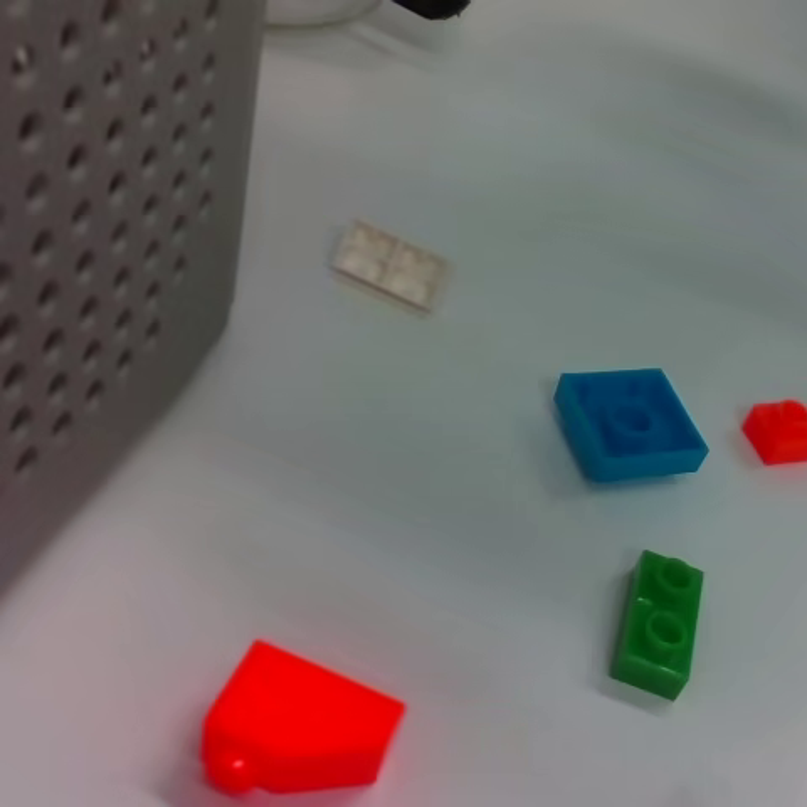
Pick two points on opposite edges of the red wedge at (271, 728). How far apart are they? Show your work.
Physical size ≈ 3.3 cm
Endpoints: (212, 704), (378, 772)
Size in pixels = √((378 - 212)² + (772 - 704)²) = 179 px
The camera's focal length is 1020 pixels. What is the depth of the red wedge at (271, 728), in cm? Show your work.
Distance from the camera = focal length · physical size / size in pixels = 1020 · 3.3 / 179 = 18.8 cm
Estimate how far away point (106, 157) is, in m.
0.17
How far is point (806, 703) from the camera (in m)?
0.24
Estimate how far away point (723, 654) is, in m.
0.24
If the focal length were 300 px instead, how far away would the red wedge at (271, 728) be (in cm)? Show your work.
Distance from the camera = focal length · physical size / size in pixels = 300 · 3.3 / 179 = 5.5 cm
